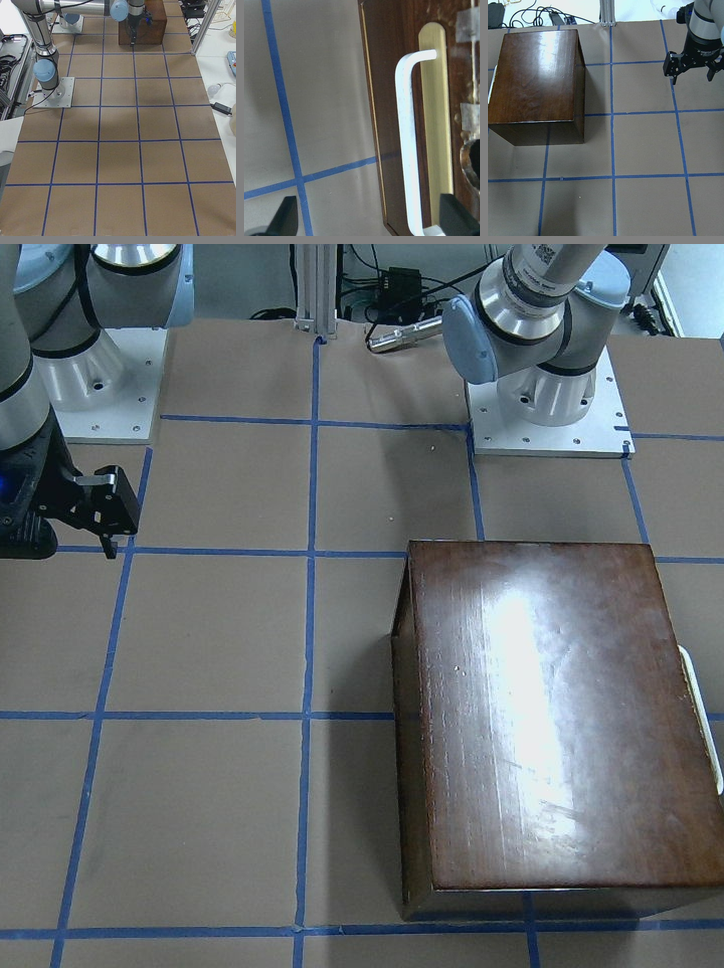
[INFO] the dark-fronted drawer at [387, 95] vertical alignment error from the tool axis, hand camera: up by 6.8 centimeters
[INFO] distance camera to the dark-fronted drawer at [387, 95]: 28.7 centimeters
[INFO] the dark-fronted drawer at [387, 95] left or right of hand: right
